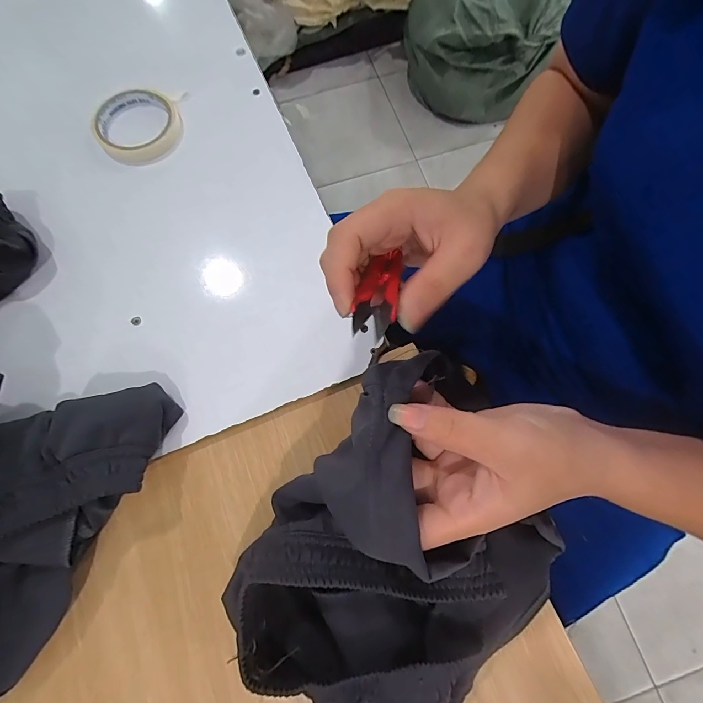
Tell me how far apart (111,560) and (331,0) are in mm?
1668

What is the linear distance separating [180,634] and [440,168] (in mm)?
1395

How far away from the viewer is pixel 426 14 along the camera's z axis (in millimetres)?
1181

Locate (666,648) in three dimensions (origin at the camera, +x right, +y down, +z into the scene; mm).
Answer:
(790, 743, 952)

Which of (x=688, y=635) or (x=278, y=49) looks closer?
(x=688, y=635)

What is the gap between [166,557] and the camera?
32.1cm

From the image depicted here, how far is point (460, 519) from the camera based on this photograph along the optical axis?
19.0cm

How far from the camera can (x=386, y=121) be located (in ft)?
4.575

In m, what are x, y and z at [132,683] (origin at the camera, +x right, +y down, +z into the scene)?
(-0.171, 0.259, 0.296)

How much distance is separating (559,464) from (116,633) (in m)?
0.358

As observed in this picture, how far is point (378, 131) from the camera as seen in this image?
4.473ft

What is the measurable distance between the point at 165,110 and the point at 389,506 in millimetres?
482

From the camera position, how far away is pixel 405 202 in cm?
20.9

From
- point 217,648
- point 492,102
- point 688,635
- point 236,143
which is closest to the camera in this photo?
point 217,648

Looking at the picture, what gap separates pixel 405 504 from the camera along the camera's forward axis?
188mm

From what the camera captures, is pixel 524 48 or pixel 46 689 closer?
pixel 46 689

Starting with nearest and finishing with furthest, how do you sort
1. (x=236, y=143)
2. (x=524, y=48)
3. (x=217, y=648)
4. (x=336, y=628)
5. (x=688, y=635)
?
(x=336, y=628) → (x=217, y=648) → (x=236, y=143) → (x=688, y=635) → (x=524, y=48)

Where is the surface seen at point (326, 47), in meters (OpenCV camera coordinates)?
(-0.089, -1.107, 1.382)

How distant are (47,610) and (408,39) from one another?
5.619 ft

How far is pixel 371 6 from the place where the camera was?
51.69 inches

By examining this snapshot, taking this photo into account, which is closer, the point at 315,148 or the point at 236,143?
the point at 236,143

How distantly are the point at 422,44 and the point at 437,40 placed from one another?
0.188ft

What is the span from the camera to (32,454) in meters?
0.288
